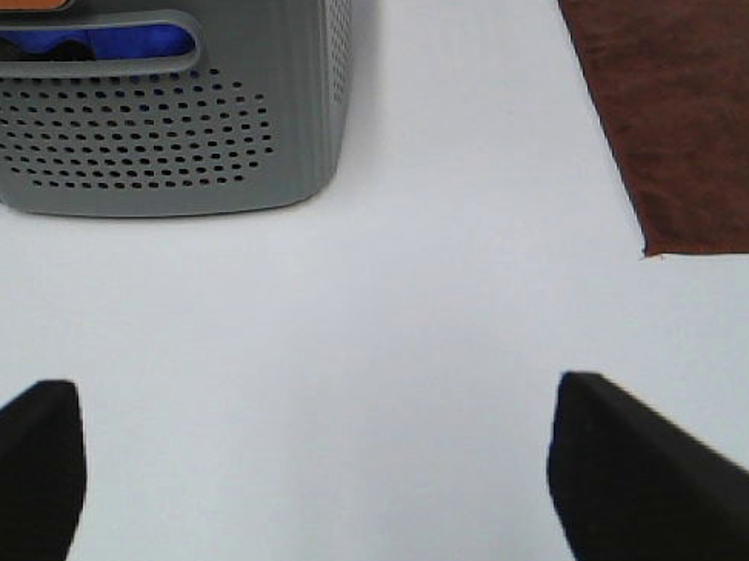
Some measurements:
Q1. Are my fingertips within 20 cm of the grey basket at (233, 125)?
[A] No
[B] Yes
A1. A

